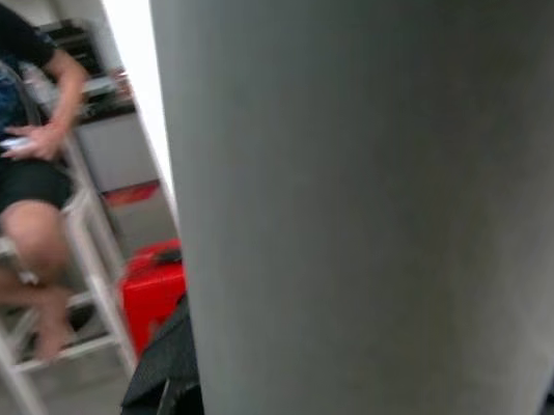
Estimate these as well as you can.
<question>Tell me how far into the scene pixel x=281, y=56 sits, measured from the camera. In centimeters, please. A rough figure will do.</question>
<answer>4</answer>
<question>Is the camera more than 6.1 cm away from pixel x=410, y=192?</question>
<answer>no</answer>
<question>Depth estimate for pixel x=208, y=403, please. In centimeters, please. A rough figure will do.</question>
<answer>6</answer>
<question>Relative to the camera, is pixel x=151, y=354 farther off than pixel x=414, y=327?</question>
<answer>yes</answer>
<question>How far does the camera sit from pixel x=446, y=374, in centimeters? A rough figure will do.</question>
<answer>5</answer>
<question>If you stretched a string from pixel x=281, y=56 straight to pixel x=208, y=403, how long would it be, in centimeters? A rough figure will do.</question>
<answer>5</answer>
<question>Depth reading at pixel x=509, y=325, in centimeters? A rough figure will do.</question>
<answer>5</answer>
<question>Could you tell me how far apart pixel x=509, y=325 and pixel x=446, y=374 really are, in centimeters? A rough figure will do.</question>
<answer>1</answer>
